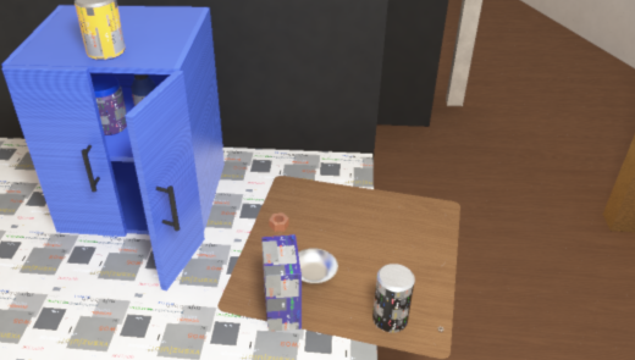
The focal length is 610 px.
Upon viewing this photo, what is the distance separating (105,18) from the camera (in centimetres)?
106.7

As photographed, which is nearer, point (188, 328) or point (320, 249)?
point (188, 328)

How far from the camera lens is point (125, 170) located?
4.993ft

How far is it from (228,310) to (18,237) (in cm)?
54.0

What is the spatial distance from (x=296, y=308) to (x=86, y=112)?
1.785 ft

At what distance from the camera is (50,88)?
1.11m

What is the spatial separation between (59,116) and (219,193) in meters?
0.45

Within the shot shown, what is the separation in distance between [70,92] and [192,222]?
1.177 feet

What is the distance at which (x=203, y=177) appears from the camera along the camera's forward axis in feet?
4.36

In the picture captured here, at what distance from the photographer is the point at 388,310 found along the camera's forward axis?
1.12 metres

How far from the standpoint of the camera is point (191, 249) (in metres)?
1.29

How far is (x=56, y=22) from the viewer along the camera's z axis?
4.098ft

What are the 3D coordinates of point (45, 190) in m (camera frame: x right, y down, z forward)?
(-0.585, 0.024, 1.273)

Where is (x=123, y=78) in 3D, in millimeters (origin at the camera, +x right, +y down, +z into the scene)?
(-462, -242, 1426)

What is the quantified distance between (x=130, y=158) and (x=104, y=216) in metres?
0.17

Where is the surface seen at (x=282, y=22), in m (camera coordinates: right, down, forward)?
(-0.087, -0.386, 1.501)

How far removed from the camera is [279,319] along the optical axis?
1137mm

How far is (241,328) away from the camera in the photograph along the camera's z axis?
116.1cm

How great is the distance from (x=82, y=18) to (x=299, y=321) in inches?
26.83
